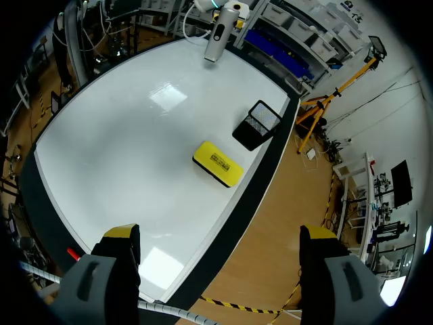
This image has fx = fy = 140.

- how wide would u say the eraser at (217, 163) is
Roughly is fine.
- 5 centimetres.
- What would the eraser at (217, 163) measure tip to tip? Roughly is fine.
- 11 centimetres.
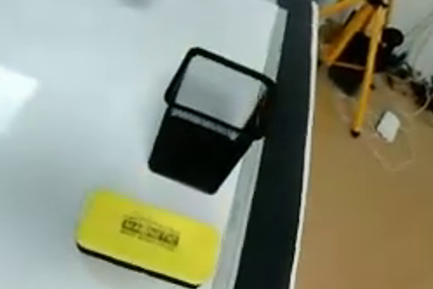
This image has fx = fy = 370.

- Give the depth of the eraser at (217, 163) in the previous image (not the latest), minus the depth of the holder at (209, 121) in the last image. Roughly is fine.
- 4 centimetres.
